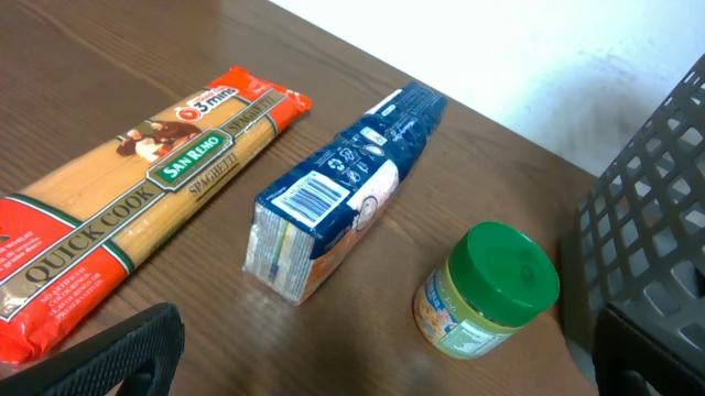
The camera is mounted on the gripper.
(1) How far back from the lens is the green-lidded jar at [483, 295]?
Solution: 21.5 cm.
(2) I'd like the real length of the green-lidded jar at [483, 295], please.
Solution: 10.0 cm.
